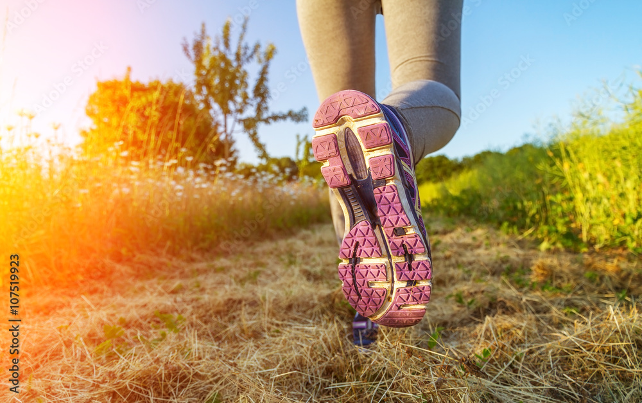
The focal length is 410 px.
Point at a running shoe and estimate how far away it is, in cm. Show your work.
Position in the image: (375, 207)
Endpoints: (348, 90), (400, 325)
Apparent span = sqrt((400 - 348)**2 + (325 - 90)**2) = 241 px
Real span ~ 25.5 cm
Distance from the camera = focal length * real span / apparent span = 410 * 25.5 / 241 = 43.4 cm
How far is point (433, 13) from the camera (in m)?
0.55
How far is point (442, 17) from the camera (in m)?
0.56
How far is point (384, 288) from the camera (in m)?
0.44
